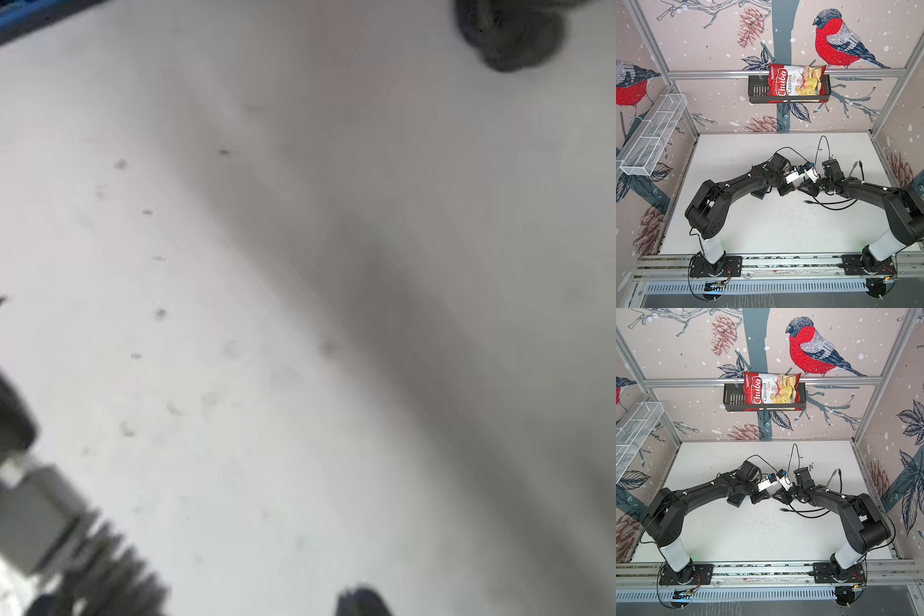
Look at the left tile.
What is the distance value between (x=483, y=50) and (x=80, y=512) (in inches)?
5.09

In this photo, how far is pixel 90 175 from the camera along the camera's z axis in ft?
0.679

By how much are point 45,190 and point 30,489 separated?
12.8cm

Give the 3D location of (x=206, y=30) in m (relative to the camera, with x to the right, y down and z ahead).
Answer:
(-0.027, -0.069, 0.208)

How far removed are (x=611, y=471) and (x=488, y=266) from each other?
4.2 cm

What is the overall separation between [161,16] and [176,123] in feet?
0.105

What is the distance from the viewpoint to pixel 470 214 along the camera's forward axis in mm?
180

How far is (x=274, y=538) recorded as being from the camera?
0.576 ft

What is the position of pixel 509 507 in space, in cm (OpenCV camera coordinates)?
(3.6, 3.3, 16.7)

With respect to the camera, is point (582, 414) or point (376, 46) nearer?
point (582, 414)

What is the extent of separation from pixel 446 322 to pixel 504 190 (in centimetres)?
3.0

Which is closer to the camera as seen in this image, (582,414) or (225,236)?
(582,414)

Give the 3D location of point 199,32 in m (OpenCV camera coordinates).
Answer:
(-0.029, -0.069, 0.209)

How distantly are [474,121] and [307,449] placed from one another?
76 millimetres

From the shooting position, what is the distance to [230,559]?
6.97 inches

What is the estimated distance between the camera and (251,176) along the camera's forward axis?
195 millimetres

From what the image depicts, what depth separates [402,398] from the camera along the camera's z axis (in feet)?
0.576

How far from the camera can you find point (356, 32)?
19.7cm

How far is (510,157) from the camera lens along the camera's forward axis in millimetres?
181

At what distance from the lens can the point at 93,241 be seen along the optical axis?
202mm
